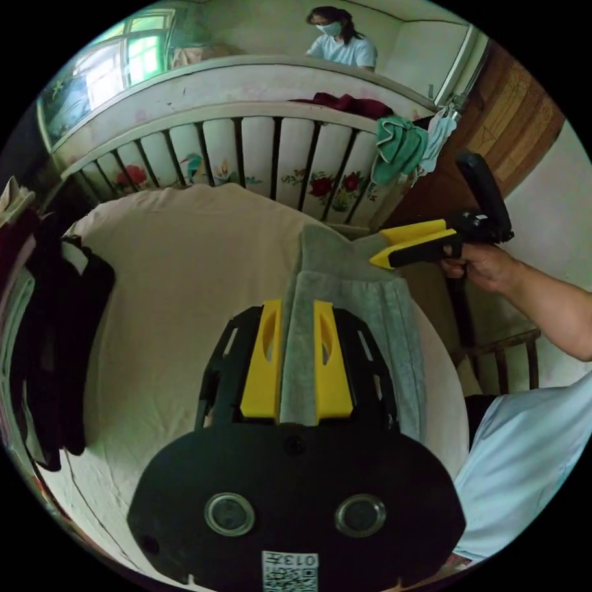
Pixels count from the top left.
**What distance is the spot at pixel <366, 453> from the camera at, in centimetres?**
4.0 centimetres

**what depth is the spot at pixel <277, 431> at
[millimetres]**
48 millimetres

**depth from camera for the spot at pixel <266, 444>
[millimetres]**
44 millimetres

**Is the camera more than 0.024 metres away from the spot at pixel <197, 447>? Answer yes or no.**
yes

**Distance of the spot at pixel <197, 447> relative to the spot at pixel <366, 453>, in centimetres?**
5.3 centimetres

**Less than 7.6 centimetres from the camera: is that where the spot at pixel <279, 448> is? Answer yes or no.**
yes

